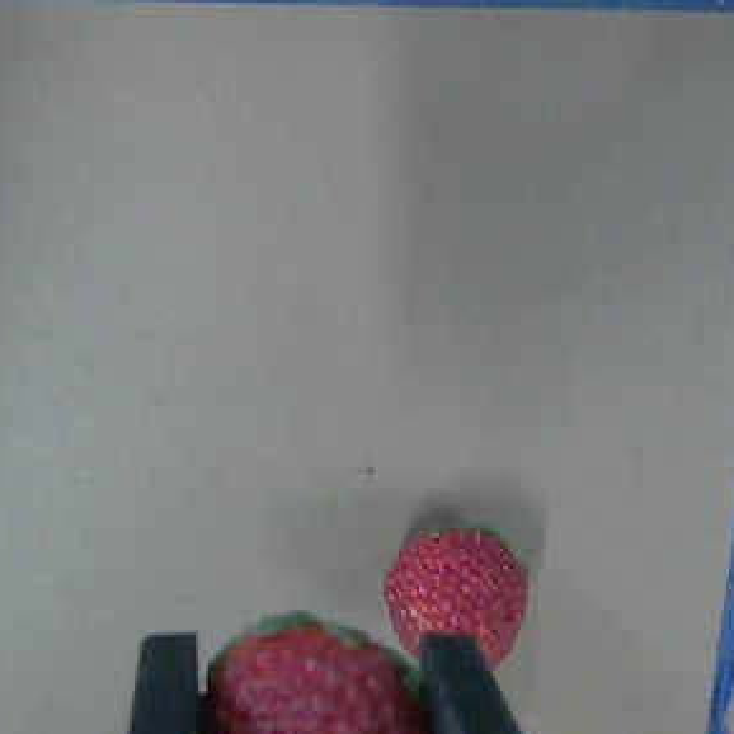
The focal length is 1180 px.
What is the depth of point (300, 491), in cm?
26.9
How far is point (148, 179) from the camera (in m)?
0.25
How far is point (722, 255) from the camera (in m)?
0.26
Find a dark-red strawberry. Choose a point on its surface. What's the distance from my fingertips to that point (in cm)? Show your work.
Where the fingertips would meet: at (309, 712), depth ≈ 16.0 cm
Dark-red strawberry: at (455, 582), depth ≈ 24.8 cm
Forward = object depth - fingertip depth = 24.8 - 16.0 = 8.8 cm
Right of the fingertips ≈ 3.8 cm
Down from the fingertips ≈ 0.4 cm
Distance = √(forward² + right² + down²) = √(8.8² + 3.8² + 0.4²) = 9.6 cm
